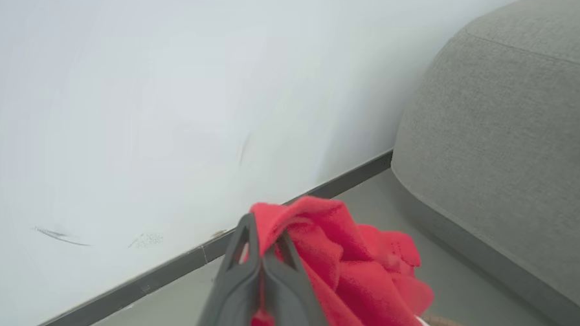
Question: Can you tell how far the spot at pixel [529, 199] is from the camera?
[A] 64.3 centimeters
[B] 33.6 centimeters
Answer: B

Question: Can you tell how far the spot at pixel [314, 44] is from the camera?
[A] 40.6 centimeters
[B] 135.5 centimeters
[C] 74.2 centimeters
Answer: A

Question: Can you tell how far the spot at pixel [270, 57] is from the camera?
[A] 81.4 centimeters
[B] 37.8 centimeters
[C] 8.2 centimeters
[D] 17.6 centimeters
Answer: B

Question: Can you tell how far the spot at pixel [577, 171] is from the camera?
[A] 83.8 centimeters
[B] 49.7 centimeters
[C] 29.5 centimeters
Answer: C

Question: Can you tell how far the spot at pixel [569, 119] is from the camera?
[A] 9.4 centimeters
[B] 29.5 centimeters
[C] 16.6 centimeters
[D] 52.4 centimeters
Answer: B

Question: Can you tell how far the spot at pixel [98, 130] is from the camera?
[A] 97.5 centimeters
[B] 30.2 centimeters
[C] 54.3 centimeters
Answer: B

